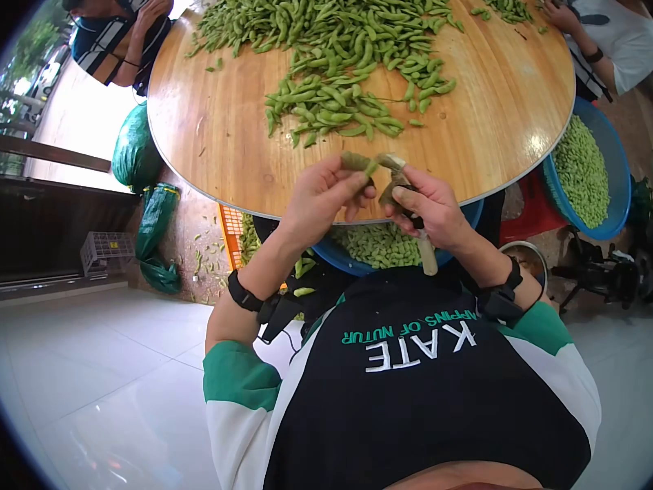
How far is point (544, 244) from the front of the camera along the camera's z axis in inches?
36.89

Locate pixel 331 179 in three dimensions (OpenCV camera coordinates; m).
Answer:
(0.005, -0.074, 0.279)

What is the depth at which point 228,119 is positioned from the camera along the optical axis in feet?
1.332

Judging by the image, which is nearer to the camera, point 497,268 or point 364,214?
point 497,268

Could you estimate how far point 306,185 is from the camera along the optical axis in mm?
259

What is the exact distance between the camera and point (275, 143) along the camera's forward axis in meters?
0.387

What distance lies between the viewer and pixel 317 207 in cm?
25.8

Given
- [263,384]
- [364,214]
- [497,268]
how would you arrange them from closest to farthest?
[263,384] → [497,268] → [364,214]

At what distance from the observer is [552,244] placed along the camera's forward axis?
3.057 ft

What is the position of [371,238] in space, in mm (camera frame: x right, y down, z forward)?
(94, -13, 519)

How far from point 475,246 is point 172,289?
1478mm

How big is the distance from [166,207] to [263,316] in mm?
1388

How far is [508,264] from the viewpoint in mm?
278

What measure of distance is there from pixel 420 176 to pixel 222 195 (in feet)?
1.063

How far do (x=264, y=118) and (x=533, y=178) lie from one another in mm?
750

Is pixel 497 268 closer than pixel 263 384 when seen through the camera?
No

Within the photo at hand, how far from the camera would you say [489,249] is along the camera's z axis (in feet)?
0.896

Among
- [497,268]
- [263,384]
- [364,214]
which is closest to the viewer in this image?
[263,384]

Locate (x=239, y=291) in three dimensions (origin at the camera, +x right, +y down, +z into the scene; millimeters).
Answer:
(-111, 59, 304)

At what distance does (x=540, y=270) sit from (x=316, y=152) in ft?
3.947

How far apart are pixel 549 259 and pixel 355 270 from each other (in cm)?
118.8

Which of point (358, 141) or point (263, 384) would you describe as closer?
point (263, 384)

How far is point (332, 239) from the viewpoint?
1.903ft
